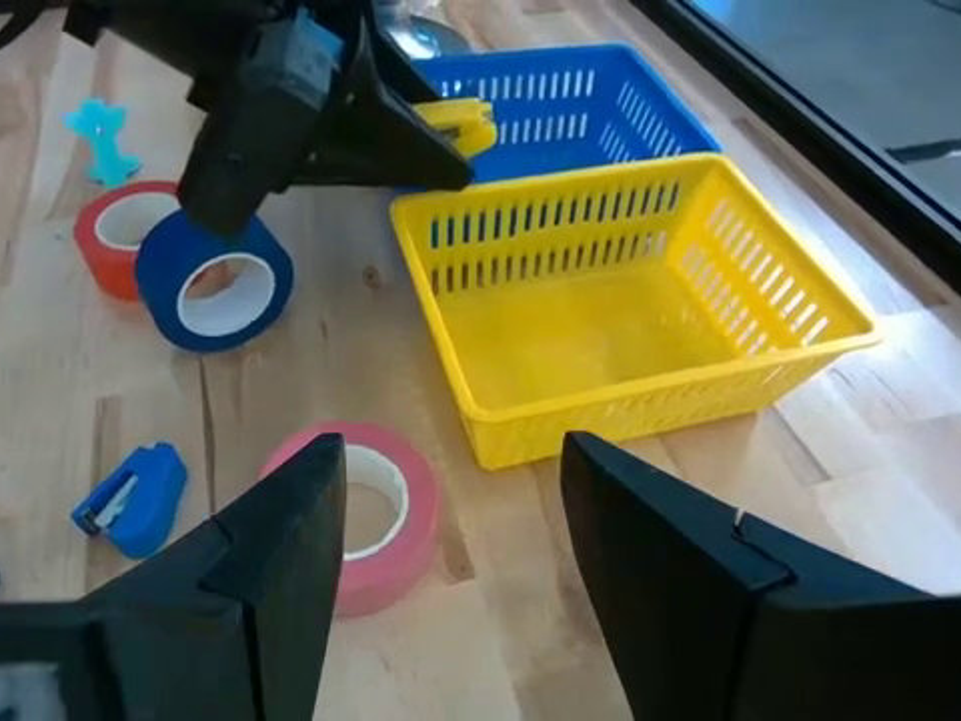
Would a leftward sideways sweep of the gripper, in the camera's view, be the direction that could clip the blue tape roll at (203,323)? yes
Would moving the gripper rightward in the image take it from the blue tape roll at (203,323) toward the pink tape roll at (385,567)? yes
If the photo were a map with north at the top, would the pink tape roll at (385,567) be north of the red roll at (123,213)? no
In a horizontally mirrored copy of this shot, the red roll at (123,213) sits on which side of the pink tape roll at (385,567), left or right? right
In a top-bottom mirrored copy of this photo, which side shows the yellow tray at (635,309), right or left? right
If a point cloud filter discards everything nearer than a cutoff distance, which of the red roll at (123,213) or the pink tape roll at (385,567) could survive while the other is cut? the red roll
